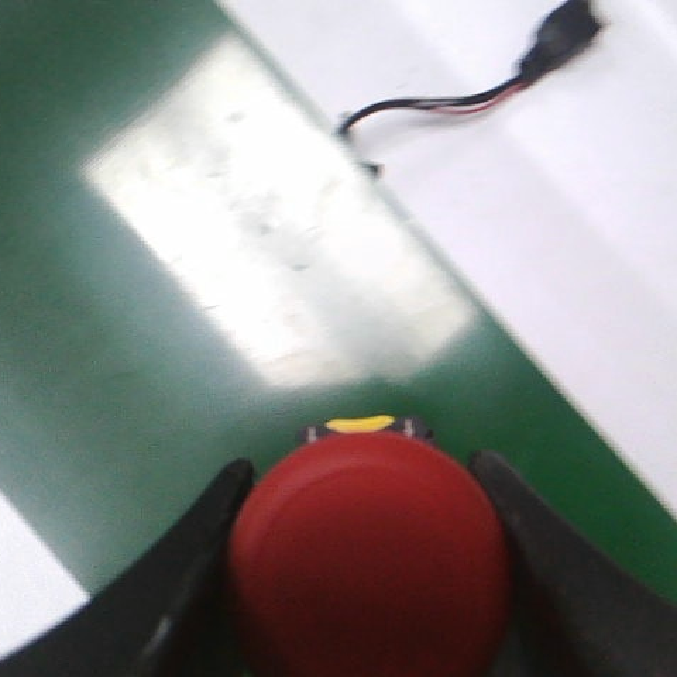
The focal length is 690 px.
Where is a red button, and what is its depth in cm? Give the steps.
Location: (370, 560)
Endpoints: (229, 554), (507, 554)
Size in the image = 507 - 229 = 278 px
Real size ≈ 3.6 cm
Depth = focal length * real size / size in the image = 690 * 3.6 / 278 = 8.9 cm
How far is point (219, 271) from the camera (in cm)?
22.0
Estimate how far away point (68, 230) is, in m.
0.223
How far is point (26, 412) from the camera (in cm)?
21.4
